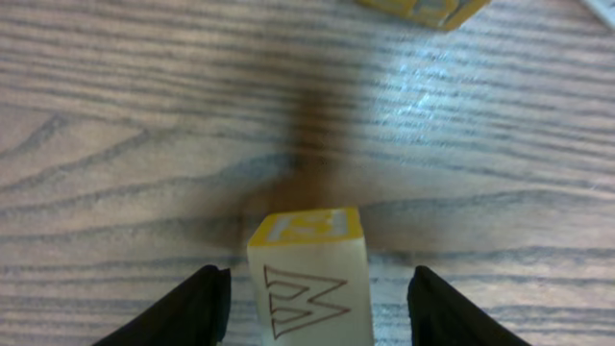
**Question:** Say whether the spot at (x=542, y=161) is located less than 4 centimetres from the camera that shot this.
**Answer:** No

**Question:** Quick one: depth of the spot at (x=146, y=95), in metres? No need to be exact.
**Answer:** About 0.11 metres

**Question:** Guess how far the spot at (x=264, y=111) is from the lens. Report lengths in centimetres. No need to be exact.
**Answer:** About 10 centimetres

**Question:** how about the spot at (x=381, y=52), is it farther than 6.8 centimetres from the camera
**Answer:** Yes

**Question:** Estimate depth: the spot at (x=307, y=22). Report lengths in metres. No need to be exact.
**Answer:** About 0.10 metres

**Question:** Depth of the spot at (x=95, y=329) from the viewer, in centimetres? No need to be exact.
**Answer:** About 12 centimetres

